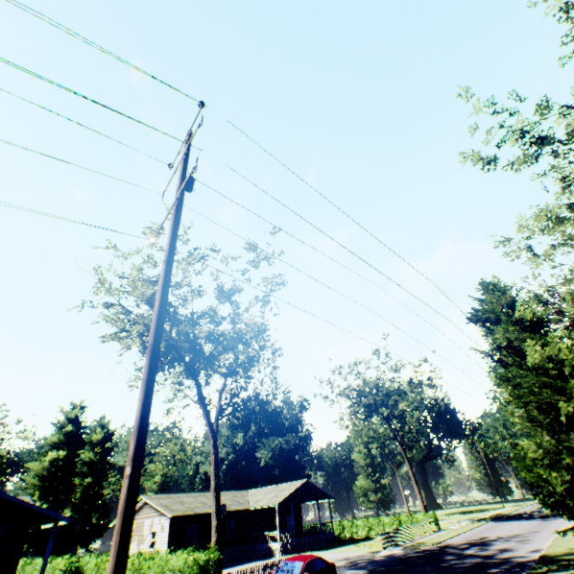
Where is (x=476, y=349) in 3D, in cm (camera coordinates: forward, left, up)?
(2251, -1401, -469)

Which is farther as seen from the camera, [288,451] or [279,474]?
[279,474]

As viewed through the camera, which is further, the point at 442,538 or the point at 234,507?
the point at 234,507

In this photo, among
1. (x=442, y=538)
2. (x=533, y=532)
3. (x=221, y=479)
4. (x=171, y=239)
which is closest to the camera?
(x=171, y=239)

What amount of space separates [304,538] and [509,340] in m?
30.9

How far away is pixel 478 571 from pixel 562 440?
841cm

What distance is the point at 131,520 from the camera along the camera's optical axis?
3.30 metres

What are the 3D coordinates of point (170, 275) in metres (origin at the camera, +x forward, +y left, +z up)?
(5.35, 2.02, 0.18)

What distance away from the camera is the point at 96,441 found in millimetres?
60954

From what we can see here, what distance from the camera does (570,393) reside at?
16246 mm

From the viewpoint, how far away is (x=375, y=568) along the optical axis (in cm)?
1941

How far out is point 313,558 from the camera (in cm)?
1522

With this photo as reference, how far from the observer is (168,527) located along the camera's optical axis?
29152 mm

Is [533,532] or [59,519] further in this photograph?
[533,532]

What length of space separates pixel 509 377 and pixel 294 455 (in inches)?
1806

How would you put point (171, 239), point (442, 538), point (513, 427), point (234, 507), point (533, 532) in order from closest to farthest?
point (171, 239)
point (533, 532)
point (442, 538)
point (234, 507)
point (513, 427)

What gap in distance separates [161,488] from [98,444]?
25.9 meters

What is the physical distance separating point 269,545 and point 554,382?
31824 millimetres

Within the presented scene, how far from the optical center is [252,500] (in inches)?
1469

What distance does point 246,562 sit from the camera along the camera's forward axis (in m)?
29.9

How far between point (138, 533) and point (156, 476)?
52.3 metres

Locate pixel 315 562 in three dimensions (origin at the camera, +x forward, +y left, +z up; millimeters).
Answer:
(15096, -1419, -13887)

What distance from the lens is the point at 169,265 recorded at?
544cm
